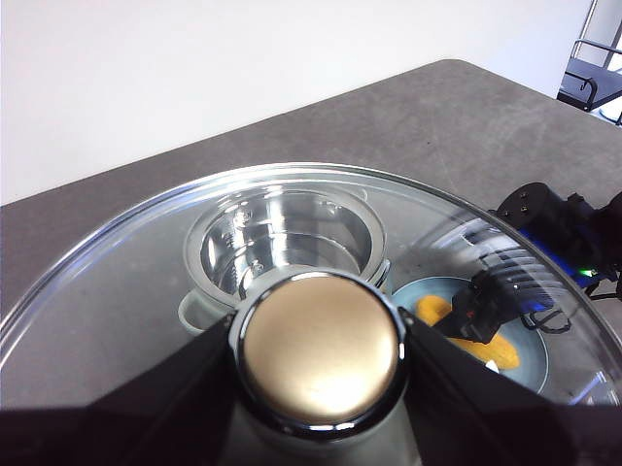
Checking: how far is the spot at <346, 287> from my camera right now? 108 mm
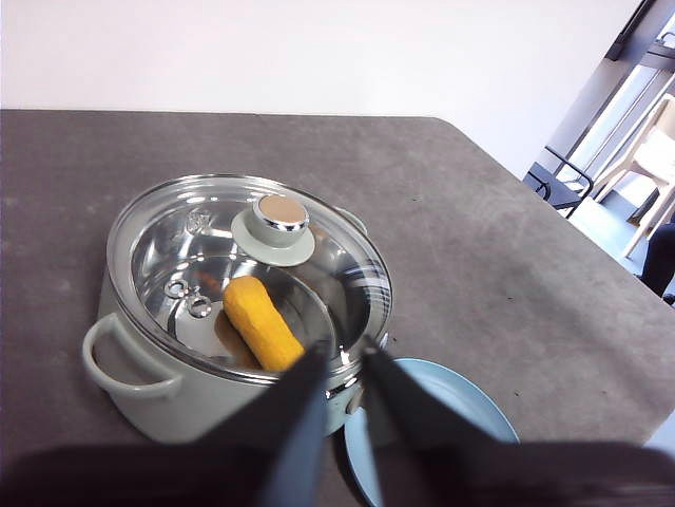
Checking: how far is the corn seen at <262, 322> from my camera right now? 437 mm
